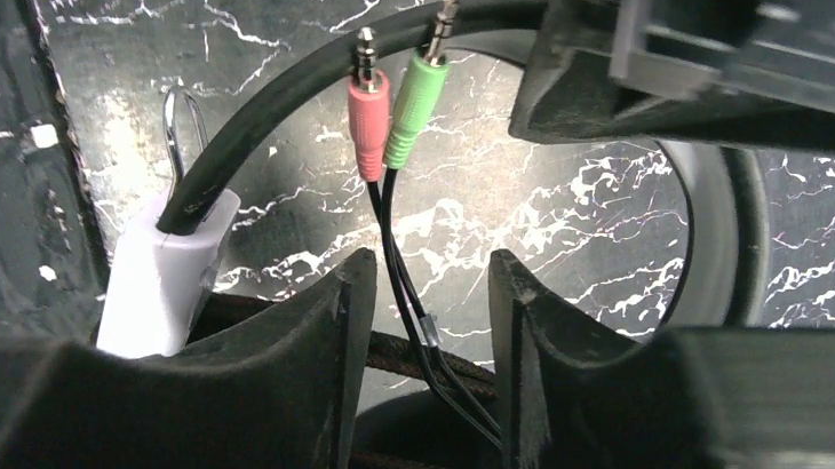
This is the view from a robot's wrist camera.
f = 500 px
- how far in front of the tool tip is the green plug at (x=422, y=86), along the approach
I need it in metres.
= 0.009
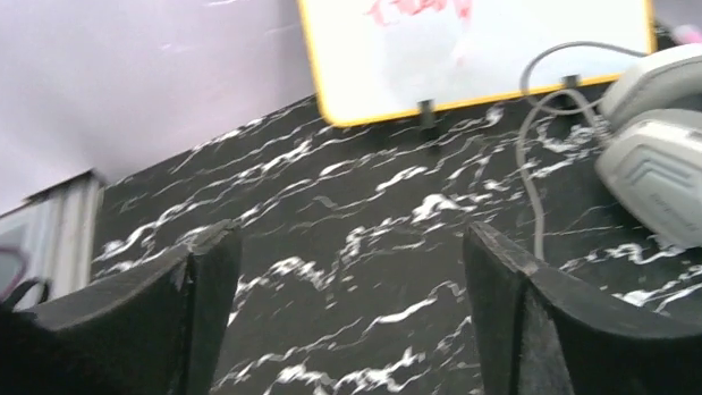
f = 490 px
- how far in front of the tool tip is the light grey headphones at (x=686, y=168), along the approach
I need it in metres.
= 0.132
